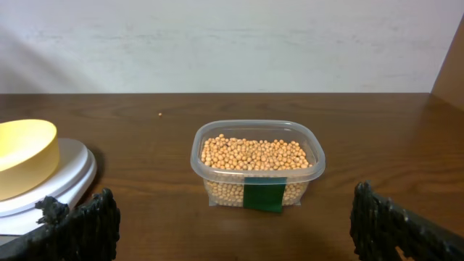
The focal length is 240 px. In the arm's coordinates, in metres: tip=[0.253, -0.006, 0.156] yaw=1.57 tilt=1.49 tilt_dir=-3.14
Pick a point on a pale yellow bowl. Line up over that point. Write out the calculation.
Pale yellow bowl: pixel (32, 165)
Spot straight below the gripper: below the picture
Error right in the picture ≈ -0.221 m
Error up in the picture ≈ 0.139 m
Picture right, in the arm's axes = (cos(yaw), sin(yaw)) = (cos(1.57), sin(1.57)) = (0.001, 1.000)
Picture up, in the arm's axes = (-sin(yaw), cos(yaw)) = (-1.000, 0.001)
Move = error right · picture right + error up · picture up = -0.221 · (0.001, 1.000) + 0.139 · (-1.000, 0.001) = (-0.139, -0.221) m
Goal = tip + move = (0.253, -0.006) + (-0.139, -0.221) = (0.114, -0.227) m
Length of the move = √((-0.139)² + (-0.221)²) = 0.261 m
Already lined up (within 0.02 m)? 0.261 ≥ 0.02, so no
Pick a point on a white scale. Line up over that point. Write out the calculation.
White scale: pixel (68, 182)
Spot straight below the gripper: below the picture
Error right in the picture ≈ -0.203 m
Error up in the picture ≈ 0.154 m
Picture right, in the arm's axes = (cos(yaw), sin(yaw)) = (cos(1.57), sin(1.57)) = (0.001, 1.000)
Picture up, in the arm's axes = (-sin(yaw), cos(yaw)) = (-1.000, 0.001)
Move = error right · picture right + error up · picture up = -0.203 · (0.001, 1.000) + 0.154 · (-1.000, 0.001) = (-0.154, -0.203) m
Goal = tip + move = (0.253, -0.006) + (-0.154, -0.203) = (0.099, -0.209) m
Length of the move = √((-0.154)² + (-0.203)²) = 0.255 m
Already lined up (within 0.02 m)? 0.255 ≥ 0.02, so no
